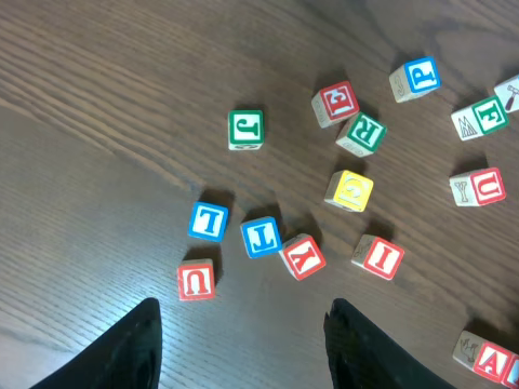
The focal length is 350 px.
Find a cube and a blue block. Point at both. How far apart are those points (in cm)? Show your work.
Cube: at (360, 138), depth ≈ 31.7 cm
Blue block: at (211, 215), depth ≈ 30.6 cm
Difference across the image ≈ 15.0 cm
Depth difference = 31.7 - 30.6 = 1.1 cm
Distance = √(difference across the image² + depth difference²) = √(15.0² + 1.1²) = 15.0 cm
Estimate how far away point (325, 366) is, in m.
0.34
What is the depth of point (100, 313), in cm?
32.7
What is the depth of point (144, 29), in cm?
33.9
